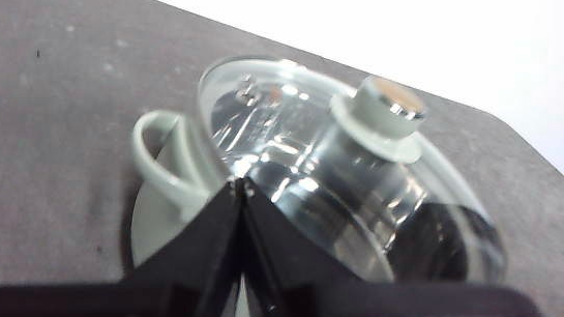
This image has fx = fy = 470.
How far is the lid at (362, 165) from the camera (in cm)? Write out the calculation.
True size ≈ 24.5 cm
Opposite edges: (228, 60), (500, 274)
Apparent size = √((500 - 228)² + (274 - 60)²) = 346 px
Distance = focal length × true size / apparent size = 470 × 24.5 / 346 = 33.3 cm
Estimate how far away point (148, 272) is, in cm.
8.2
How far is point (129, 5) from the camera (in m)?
0.738
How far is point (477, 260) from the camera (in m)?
0.330
